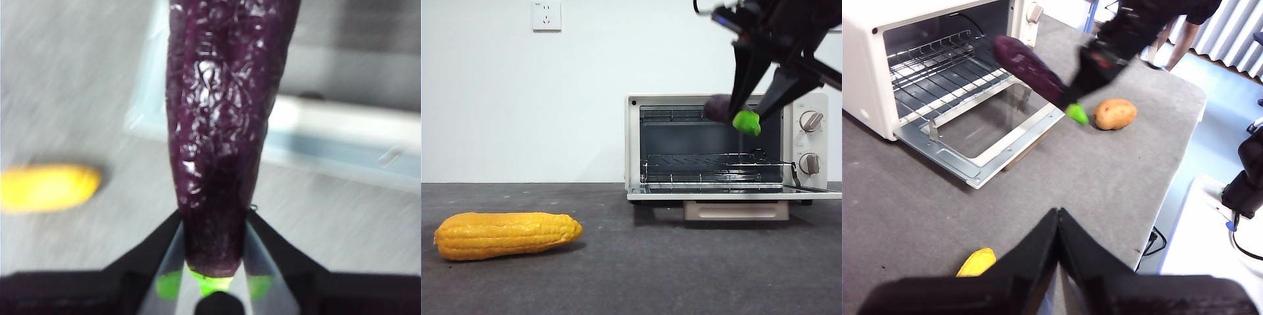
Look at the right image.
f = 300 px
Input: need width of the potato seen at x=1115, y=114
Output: around 6.3 cm
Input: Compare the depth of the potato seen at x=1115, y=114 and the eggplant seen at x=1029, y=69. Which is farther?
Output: the potato
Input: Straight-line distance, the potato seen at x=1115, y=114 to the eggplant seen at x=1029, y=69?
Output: around 24.3 cm
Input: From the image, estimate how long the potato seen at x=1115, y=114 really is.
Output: around 9.0 cm
